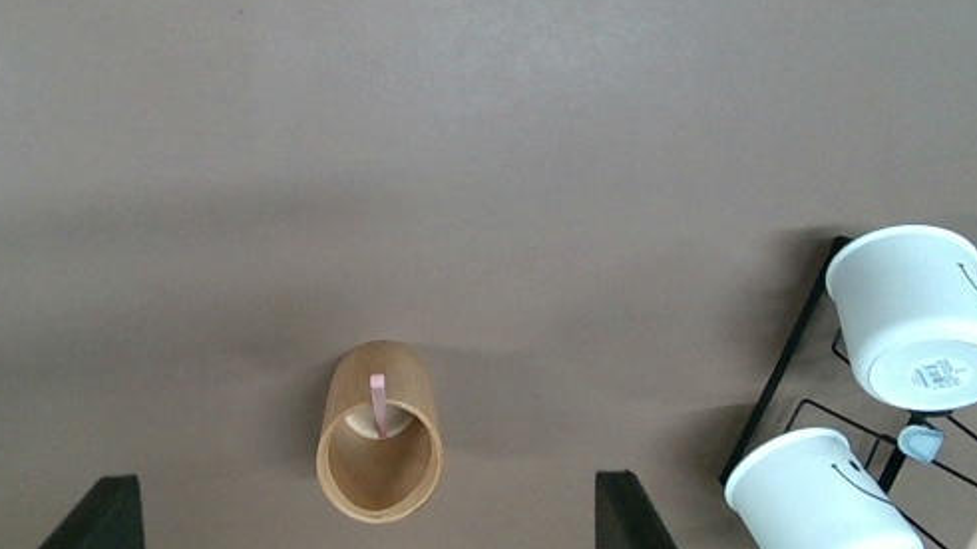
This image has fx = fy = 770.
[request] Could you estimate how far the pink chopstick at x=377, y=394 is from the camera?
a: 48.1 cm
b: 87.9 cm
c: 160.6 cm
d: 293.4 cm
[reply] a
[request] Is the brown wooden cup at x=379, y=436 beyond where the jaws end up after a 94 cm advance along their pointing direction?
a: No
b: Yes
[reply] a
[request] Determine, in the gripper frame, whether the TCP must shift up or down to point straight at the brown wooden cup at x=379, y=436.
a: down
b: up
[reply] a
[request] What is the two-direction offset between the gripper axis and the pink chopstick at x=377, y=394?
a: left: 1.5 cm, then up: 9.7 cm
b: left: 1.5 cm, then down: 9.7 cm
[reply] b
